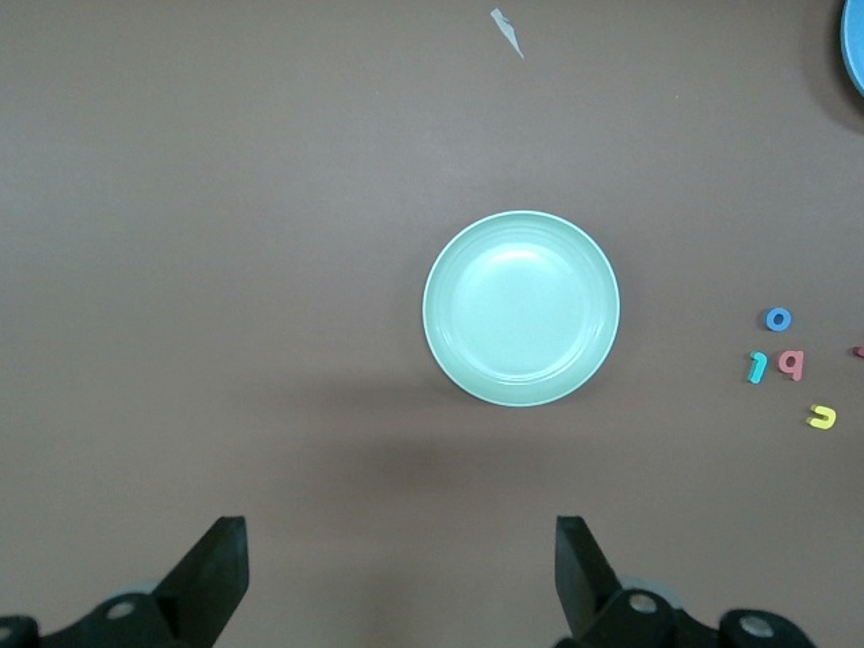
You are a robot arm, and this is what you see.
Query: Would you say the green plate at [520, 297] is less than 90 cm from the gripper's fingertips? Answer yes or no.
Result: yes
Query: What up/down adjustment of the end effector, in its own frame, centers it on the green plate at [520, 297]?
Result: up by 6.2 cm
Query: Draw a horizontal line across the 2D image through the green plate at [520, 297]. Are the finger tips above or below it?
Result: below
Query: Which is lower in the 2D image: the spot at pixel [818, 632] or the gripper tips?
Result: the spot at pixel [818, 632]
